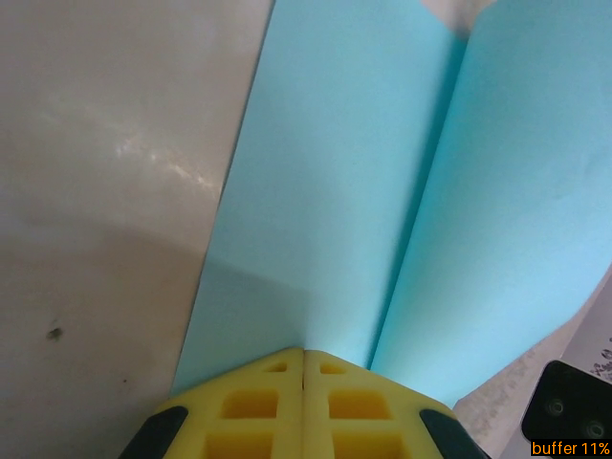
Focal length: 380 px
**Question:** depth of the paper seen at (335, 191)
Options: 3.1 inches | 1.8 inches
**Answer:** 3.1 inches

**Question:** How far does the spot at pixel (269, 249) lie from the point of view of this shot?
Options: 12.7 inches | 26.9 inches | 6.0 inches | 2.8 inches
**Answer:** 2.8 inches

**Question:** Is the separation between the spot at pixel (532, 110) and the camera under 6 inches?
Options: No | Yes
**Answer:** Yes

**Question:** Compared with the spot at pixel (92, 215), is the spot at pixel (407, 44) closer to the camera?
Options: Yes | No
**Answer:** No

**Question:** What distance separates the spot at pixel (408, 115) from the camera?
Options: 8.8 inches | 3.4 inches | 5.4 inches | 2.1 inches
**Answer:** 3.4 inches

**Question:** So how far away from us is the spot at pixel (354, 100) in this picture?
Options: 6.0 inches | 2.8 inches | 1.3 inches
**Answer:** 2.8 inches

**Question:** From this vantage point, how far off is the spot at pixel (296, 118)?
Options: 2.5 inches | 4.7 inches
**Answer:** 2.5 inches

